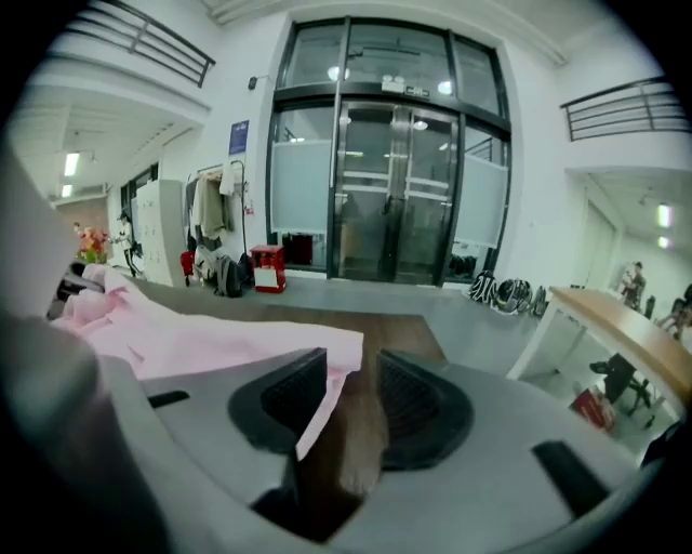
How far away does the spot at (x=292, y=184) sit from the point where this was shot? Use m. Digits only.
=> 2.03
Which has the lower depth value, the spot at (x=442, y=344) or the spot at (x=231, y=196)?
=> spot at (x=442, y=344)
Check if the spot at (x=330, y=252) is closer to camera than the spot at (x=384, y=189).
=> nope
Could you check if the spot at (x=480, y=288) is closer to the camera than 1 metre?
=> nope
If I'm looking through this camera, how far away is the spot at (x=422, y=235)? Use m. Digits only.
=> 2.07
